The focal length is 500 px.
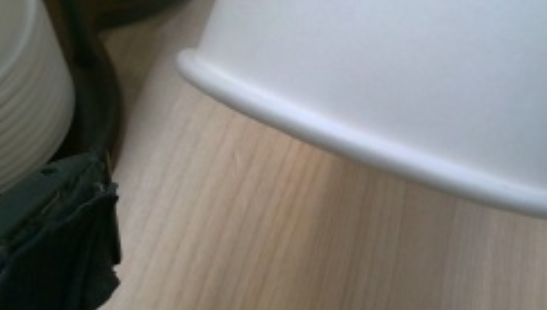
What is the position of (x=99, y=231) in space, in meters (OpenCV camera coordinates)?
(-0.029, 0.013, 0.083)

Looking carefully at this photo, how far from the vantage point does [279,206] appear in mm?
190

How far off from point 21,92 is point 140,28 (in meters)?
0.085

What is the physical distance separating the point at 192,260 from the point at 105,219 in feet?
0.313

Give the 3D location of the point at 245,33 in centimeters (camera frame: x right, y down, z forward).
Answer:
(-0.5, -2.1, 8.7)

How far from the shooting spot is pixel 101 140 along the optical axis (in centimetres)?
18.2

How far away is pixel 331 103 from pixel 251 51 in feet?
0.057

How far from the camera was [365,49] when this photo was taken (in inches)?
3.03

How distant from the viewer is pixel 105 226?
8.5 cm

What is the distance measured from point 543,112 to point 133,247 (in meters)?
0.141

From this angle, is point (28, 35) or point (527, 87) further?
point (28, 35)

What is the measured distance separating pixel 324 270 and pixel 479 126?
0.115 m

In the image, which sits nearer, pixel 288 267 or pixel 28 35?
pixel 28 35

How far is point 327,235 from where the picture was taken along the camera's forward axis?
187 mm

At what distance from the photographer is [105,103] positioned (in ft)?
0.618

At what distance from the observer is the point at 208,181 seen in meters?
0.191

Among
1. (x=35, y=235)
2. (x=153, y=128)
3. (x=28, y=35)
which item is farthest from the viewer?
(x=153, y=128)

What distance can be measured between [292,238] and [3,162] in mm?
98

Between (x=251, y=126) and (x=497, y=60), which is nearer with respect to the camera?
(x=497, y=60)

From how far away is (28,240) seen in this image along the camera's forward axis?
0.067 metres

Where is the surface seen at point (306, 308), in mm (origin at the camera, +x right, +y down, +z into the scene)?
(12, 54, 174)

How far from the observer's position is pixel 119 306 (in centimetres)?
16.7

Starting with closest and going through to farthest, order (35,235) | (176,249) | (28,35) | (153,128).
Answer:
(35,235), (28,35), (176,249), (153,128)
